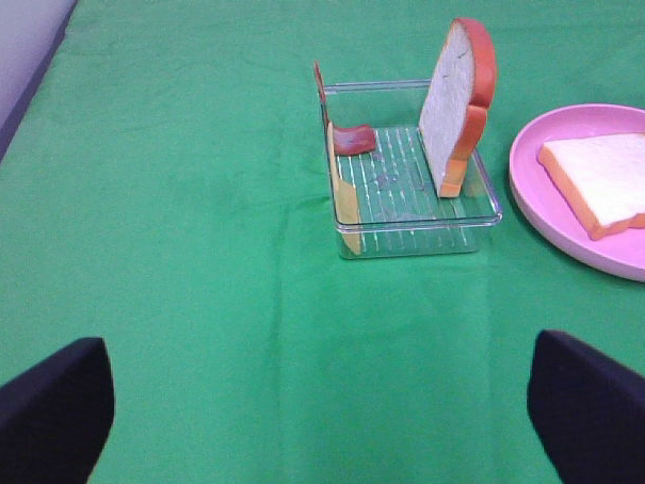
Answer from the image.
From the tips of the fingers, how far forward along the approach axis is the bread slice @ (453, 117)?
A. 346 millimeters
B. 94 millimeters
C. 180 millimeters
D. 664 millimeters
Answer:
A.
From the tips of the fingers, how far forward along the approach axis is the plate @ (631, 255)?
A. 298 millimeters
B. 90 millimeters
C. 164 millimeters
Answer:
A.
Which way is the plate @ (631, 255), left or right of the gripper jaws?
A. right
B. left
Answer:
A.
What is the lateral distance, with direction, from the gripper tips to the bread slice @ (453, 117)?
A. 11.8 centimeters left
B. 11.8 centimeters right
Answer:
B.
